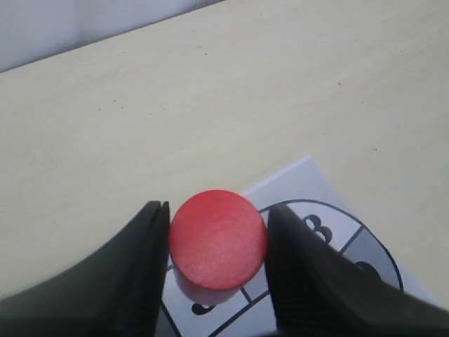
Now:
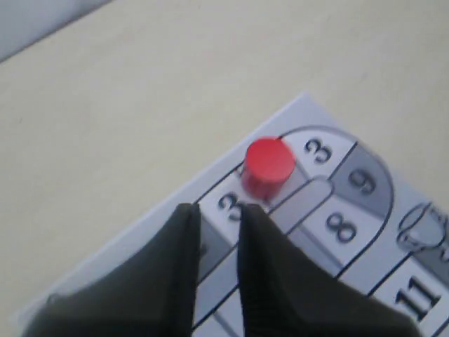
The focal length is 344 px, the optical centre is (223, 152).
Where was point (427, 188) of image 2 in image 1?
[446, 297]
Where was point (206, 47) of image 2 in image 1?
[204, 97]
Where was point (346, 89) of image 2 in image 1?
[354, 164]
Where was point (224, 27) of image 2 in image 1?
[227, 82]
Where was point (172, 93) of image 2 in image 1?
[157, 138]
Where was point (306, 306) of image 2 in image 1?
on the gripper
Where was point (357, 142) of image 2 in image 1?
[364, 226]
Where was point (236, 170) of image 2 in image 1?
hidden
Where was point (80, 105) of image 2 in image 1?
[48, 135]
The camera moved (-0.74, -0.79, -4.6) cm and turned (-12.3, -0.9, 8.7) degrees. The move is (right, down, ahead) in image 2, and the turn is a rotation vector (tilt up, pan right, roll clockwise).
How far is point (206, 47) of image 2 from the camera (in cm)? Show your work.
Same point in image 1: (204, 97)
Lens distortion: small
Without the rotation = (204, 97) rotated by (12.3, 0.9, -8.7) degrees = (194, 21)
Shift in y = 21 - 47 = -26 px
Pixels from centre = 21 - 152 = -131 px
Depth = (focal length * move down - pixels from centre * move ahead) / shift = (344 * (-0.79) - (-131) * (-4.6)) / (-26) = (-271.76 - 602.6) / (-26) = -874.36 / (-26) = 33.6 cm
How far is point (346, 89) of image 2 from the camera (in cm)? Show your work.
Same point in image 1: (354, 164)
Lens distortion: small
Without the rotation = (354, 164) rotated by (12.3, 0.9, -8.7) degrees = (358, 68)
Shift in y = 68 - 89 = -21 px
Pixels from centre = 68 - 152 = -84 px
Depth = (focal length * move down - pixels from centre * move ahead) / shift = (344 * (-0.79) - (-84) * (-4.6)) / (-21) = (-271.76 - 386.4) / (-21) = -658.16 / (-21) = 31.3 cm
